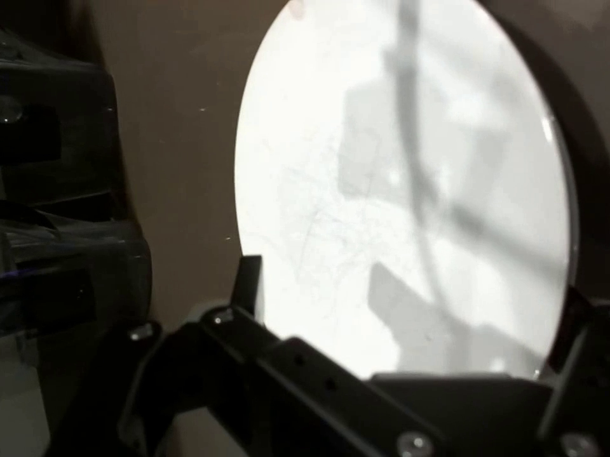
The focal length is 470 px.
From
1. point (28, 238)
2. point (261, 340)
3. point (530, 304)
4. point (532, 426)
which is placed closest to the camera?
point (532, 426)

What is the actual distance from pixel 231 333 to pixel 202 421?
1.317 feet

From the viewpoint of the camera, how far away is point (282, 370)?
0.089 metres

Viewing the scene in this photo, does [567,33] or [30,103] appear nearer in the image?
[567,33]

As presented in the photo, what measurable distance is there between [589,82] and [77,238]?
0.452 meters

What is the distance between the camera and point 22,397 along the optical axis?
56.4 centimetres

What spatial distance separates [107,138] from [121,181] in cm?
5.0

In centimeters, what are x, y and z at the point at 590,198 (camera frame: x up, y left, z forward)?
(1.0, -9.5, 15.5)

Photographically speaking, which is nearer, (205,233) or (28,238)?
(205,233)

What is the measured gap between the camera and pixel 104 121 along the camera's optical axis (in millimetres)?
515

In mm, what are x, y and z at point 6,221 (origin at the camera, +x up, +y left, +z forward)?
(6, 266, 415)

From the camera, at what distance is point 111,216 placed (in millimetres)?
583

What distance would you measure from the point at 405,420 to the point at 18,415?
2.097 feet

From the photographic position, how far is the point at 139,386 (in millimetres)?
91

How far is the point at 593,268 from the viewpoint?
15.8 cm

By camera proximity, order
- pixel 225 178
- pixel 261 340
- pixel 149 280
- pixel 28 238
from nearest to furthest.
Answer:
1. pixel 261 340
2. pixel 225 178
3. pixel 28 238
4. pixel 149 280

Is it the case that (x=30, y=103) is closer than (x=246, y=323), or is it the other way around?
(x=246, y=323)

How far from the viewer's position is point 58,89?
48.5cm

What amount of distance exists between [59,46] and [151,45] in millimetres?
291

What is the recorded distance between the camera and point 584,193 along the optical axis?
0.156m

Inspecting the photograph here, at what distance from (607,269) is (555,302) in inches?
1.42

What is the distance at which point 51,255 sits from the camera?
44.9 centimetres

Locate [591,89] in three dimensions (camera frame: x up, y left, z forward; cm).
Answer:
(4.5, -9.2, 15.0)
